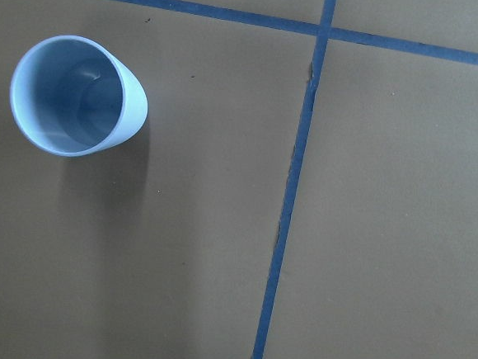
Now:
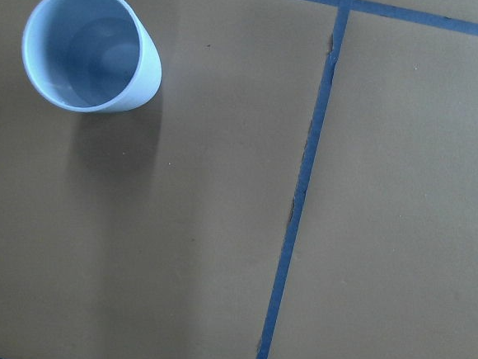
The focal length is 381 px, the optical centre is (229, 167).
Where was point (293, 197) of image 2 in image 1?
[279, 220]
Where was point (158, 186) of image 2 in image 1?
[148, 213]
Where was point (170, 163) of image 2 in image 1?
[159, 191]
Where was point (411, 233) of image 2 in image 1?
[393, 251]
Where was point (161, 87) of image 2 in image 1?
[147, 119]
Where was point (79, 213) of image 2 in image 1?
[73, 241]
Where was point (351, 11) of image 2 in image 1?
[329, 40]
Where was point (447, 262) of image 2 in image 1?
[429, 278]
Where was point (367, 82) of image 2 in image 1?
[347, 108]
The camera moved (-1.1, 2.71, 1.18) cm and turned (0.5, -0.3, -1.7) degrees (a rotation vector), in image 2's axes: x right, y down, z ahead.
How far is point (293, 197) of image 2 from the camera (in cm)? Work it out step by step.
Same point in image 1: (279, 220)
Lens distortion: small
Without the rotation = (279, 220) rotated by (-0.5, 0.3, 1.7) degrees = (279, 225)
Shift in y = 225 - 197 = 28 px
Pixels from centre = 225 - 167 = 58 px
Depth = (focal length * move down - pixels from centre * move ahead) / shift = (381 * 2.71 - 58 * 1.18) / 28 = (1032.51 - 68.44) / 28 = 964.07 / 28 = 34.4 cm
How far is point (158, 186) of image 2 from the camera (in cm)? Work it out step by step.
Same point in image 1: (148, 213)
Lens distortion: small
Without the rotation = (148, 213) rotated by (-0.5, 0.3, 1.7) degrees = (149, 214)
Shift in y = 214 - 186 = 28 px
Pixels from centre = 214 - 167 = 47 px
Depth = (focal length * move down - pixels from centre * move ahead) / shift = (381 * 2.71 - 47 * 1.18) / 28 = (1032.51 - 55.46) / 28 = 977.05 / 28 = 34.9 cm
